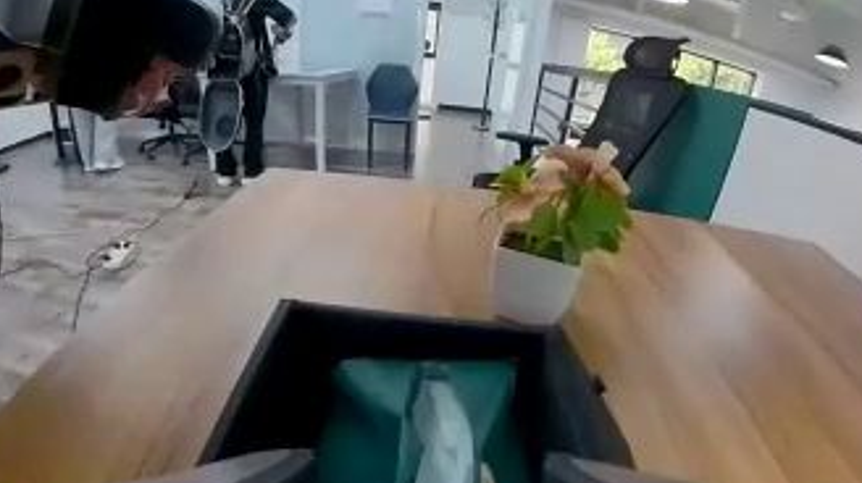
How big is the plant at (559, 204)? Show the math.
Actual span: about 9.3 cm
Opposite edges: (495, 208), (623, 201)
Span in the image = sqrt((623 - 495)^2 + (208 - 201)^2) = 128 px
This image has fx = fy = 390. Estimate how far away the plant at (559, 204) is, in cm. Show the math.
Distance = focal length * actual span / span in the image = 390 * 9.3 / 128 = 28.3 cm
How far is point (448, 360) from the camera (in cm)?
17.1
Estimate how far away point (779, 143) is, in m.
0.729
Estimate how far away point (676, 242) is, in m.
0.521
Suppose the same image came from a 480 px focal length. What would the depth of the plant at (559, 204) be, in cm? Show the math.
Distance = focal length * actual span / span in the image = 480 * 9.3 / 128 = 34.9 cm
